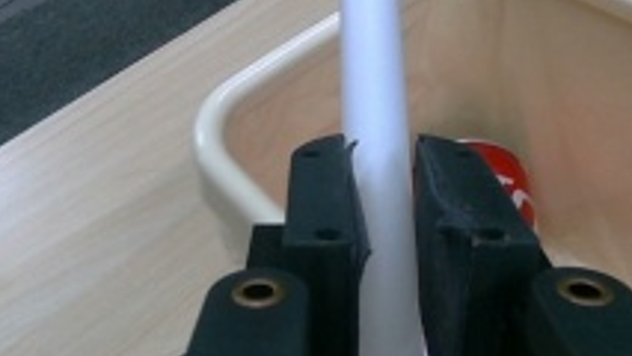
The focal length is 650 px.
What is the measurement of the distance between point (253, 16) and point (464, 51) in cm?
21.8

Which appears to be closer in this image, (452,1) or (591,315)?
(591,315)

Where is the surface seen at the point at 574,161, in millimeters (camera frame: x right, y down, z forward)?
(113, -7, 279)

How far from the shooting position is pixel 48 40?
1.443 m

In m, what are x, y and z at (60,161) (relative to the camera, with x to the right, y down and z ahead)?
(-0.147, -0.010, 0.375)

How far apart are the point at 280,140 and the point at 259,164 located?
0.038ft

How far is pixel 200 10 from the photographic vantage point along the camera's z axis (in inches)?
58.64

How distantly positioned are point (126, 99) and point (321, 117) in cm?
21.1

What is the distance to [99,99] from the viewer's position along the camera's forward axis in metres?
0.407

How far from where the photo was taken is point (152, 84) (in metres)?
0.412

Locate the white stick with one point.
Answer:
(366,16)

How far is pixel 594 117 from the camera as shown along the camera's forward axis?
0.257 m

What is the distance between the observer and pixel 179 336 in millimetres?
305

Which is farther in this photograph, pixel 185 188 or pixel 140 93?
pixel 140 93

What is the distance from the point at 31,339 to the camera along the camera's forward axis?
0.308 m

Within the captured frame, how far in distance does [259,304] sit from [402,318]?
27 millimetres

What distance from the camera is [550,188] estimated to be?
0.297 metres

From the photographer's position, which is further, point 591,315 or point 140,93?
point 140,93
